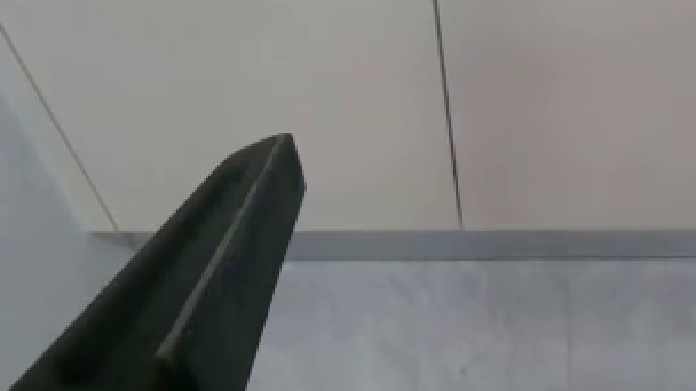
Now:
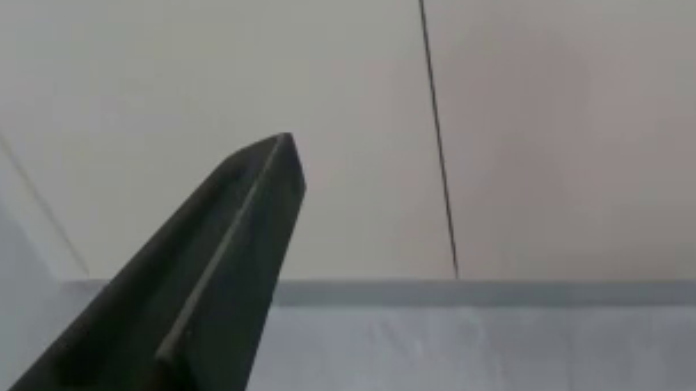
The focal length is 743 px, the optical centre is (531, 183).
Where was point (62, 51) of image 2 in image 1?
[99, 5]
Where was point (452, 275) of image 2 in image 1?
[457, 225]
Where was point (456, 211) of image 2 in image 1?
[461, 162]
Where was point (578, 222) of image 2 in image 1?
[575, 174]
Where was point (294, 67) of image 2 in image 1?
[312, 21]
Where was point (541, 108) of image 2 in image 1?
[541, 62]
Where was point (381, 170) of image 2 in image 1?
[391, 121]
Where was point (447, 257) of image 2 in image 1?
[452, 207]
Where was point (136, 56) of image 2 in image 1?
[167, 9]
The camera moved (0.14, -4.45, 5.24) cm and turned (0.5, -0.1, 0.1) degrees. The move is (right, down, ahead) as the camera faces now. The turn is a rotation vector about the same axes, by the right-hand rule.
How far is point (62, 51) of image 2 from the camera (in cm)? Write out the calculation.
Match in image 1: (99, 5)
Lens distortion: too large to triangulate
Depth by eye ≈ 60.5 cm
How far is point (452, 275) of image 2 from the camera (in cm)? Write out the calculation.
Match in image 1: (457, 225)
Lens distortion: small
Corrected for the turn = (457, 225) rotated by (-0.5, 0.1, -0.1) degrees = (458, 232)
Parallax in y = 232 - 275 = -43 px
Pixels from centre = 232 - 183 = 49 px
Depth = (focal length · move down - pixels from centre · move ahead) / parallax = (743 · (-4.45) - 49 · 5.24) / (-43) = (-3306.35 - 256.76) / (-43) = -3563.11 / (-43) = 82.9 cm
